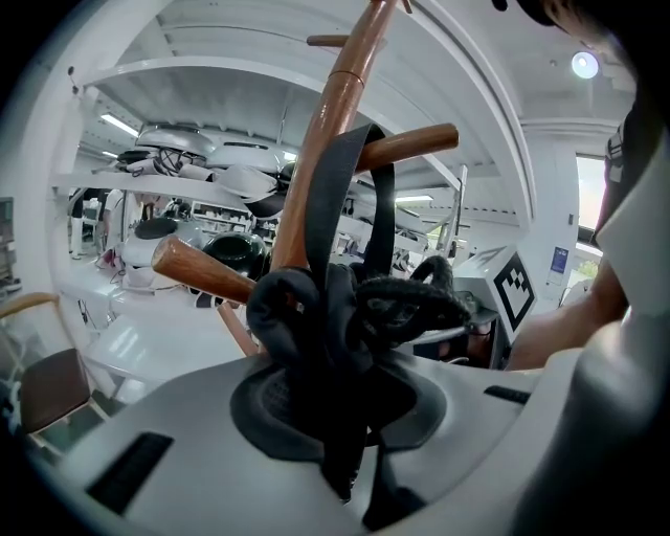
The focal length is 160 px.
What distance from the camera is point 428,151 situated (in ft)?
0.251

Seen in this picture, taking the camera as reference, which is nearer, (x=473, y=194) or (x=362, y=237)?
(x=362, y=237)

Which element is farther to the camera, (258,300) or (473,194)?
(473,194)

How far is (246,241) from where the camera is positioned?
2.341 ft

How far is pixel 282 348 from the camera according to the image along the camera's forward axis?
0.075m

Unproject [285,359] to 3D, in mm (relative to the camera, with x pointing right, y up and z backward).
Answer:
(-28, -50, -75)

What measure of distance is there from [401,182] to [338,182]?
1.217m

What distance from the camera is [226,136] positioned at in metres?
0.721

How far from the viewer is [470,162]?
1.621 metres

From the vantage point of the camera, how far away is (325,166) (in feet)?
0.307

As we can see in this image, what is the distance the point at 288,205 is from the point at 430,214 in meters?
4.136

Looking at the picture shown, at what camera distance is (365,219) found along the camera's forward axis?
2.042 feet

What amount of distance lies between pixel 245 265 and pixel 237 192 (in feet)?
1.261

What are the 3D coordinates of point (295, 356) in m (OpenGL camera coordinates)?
(-0.023, -0.048, -0.076)

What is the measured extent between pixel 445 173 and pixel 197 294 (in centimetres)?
130.1

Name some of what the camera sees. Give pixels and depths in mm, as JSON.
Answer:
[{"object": "wooden coat rack peg", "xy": [419, 143], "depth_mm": 73}]

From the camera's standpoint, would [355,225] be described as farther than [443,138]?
Yes

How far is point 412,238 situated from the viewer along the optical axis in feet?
2.637
